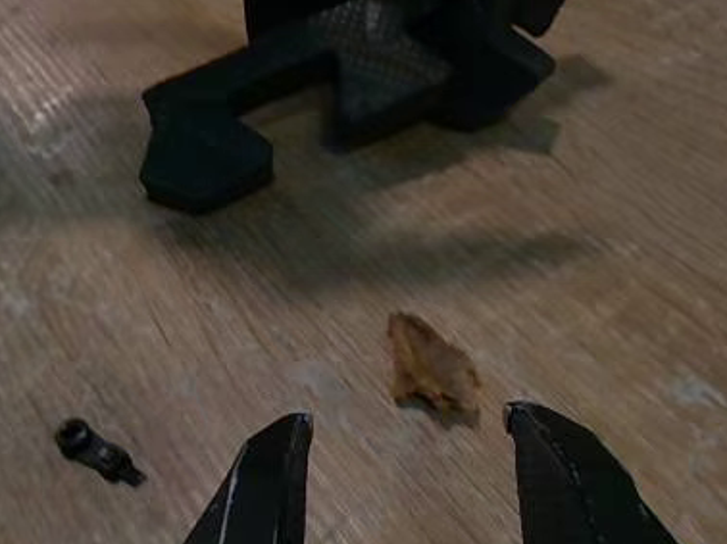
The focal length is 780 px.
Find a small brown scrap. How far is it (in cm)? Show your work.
Position in the image: (431, 362)
Endpoints: (393, 369), (476, 369)
Size in the image = 476 - 393 = 83 px
True size ≈ 1.9 cm
Distance = focal length * true size / size in the image = 780 * 1.9 / 83 = 17.9 cm
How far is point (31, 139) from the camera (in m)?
0.255
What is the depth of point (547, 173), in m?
0.233
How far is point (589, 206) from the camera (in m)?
0.221
